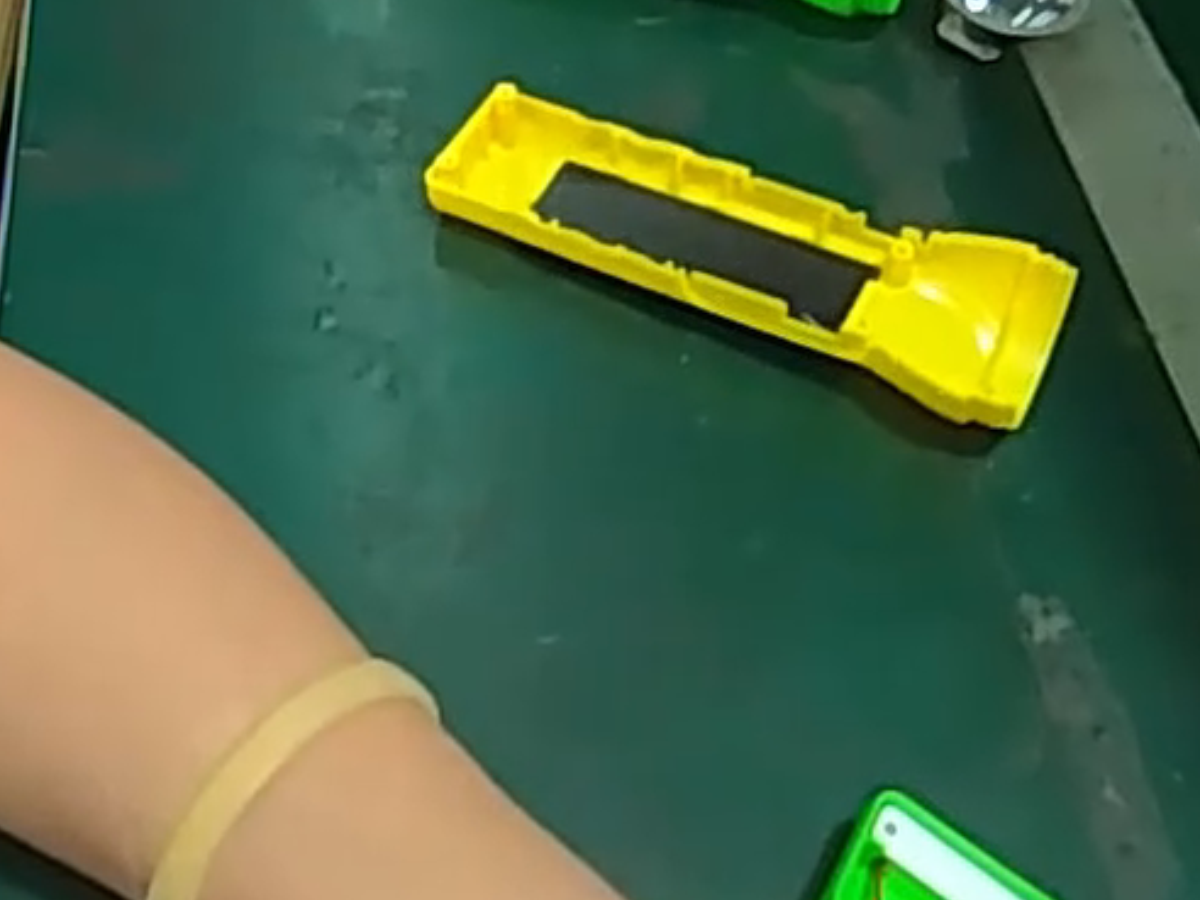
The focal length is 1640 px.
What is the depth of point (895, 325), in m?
0.42
